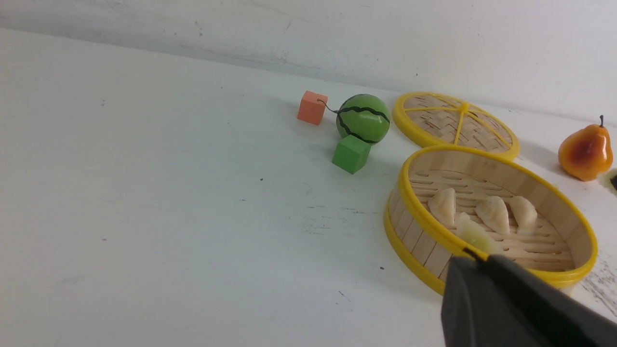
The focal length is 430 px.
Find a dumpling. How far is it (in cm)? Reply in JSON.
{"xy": [491, 210], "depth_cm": 50.9}
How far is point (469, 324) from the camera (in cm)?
9.4
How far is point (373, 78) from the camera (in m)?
0.852
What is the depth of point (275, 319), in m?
0.376
